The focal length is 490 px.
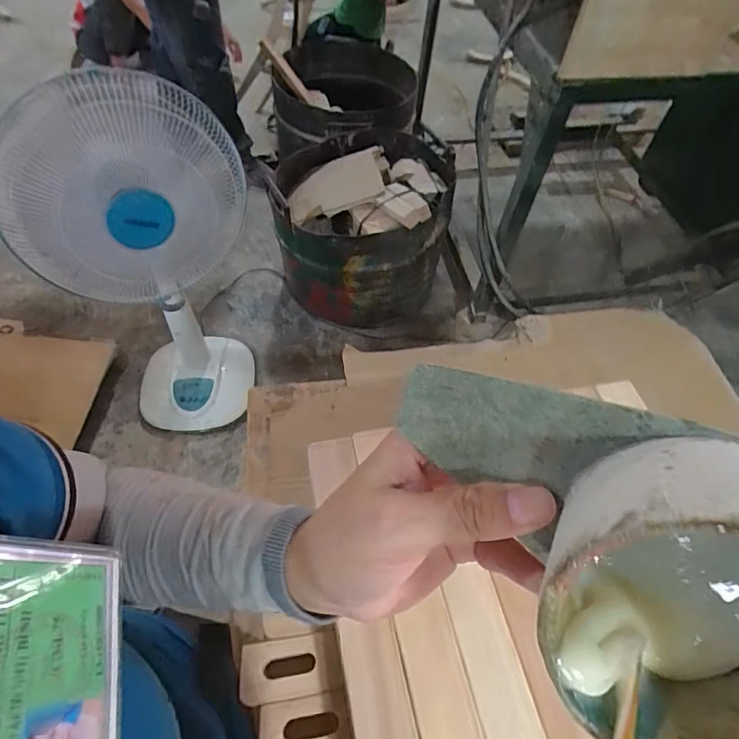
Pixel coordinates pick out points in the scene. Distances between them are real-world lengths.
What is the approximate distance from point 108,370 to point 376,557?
153.5 cm

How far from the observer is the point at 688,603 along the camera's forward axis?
0.505 ft

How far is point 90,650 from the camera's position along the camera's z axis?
0.195m

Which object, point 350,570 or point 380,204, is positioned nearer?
point 350,570

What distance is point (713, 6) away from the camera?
0.917m

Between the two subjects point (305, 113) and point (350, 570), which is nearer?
point (350, 570)

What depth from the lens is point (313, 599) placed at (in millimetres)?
201

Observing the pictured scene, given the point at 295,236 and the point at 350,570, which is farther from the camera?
the point at 295,236

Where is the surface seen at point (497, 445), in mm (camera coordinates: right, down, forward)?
(47, 28, 178)

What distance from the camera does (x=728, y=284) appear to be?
1.698 meters

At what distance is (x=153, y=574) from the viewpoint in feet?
0.899

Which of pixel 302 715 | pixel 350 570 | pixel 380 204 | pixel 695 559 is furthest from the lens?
pixel 380 204

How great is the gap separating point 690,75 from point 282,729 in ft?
4.343

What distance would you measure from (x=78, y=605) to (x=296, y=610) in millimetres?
88

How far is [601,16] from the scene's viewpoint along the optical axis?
91.2 centimetres

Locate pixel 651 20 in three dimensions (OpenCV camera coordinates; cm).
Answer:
(53.5, -66.1, 92.5)

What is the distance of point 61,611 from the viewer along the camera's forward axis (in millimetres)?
192

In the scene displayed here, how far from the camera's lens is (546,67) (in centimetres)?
107.9

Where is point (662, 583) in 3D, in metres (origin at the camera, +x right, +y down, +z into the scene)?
(0.095, 0.069, 0.157)

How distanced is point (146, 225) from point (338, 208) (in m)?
0.642

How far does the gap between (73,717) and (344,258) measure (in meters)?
1.334

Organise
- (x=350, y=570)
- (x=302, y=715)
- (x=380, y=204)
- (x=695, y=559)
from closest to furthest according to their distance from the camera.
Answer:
(x=695, y=559), (x=350, y=570), (x=302, y=715), (x=380, y=204)

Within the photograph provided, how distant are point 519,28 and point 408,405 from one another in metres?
1.267
